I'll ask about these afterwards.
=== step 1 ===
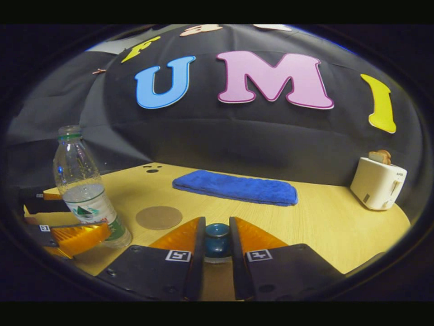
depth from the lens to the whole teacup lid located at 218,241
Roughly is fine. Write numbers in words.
Ten centimetres
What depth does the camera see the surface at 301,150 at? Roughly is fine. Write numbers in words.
Thirty-nine centimetres
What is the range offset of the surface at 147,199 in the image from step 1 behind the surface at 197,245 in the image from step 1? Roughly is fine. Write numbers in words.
Twenty-two centimetres
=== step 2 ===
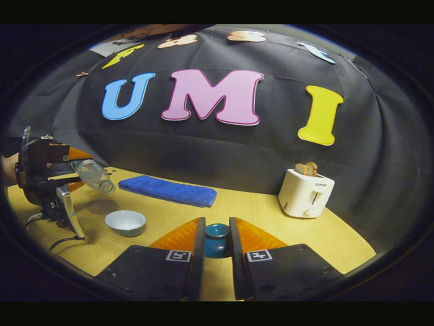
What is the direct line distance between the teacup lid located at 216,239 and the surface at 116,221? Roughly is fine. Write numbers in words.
Twenty-two centimetres
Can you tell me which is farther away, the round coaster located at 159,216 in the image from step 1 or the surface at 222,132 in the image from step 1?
The surface at 222,132 in the image from step 1
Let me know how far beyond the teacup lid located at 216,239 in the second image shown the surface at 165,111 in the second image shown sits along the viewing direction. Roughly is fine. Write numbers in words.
Thirty-eight centimetres
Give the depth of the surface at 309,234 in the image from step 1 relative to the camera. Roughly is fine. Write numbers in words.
Seventeen centimetres
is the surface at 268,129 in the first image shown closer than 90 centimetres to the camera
Yes
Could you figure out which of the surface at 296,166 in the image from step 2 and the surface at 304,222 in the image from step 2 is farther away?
The surface at 296,166 in the image from step 2
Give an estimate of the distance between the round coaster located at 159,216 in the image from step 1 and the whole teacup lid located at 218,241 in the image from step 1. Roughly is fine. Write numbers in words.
Seventeen centimetres
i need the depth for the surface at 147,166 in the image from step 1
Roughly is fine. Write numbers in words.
Fifty-nine centimetres
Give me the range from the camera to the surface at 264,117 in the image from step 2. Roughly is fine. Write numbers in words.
Forty-five centimetres
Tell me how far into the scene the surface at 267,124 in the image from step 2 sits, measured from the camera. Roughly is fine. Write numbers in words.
Forty-five centimetres
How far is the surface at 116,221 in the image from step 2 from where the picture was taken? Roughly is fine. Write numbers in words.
Nineteen centimetres
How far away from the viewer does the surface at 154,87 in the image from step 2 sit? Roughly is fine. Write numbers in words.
Forty-six centimetres
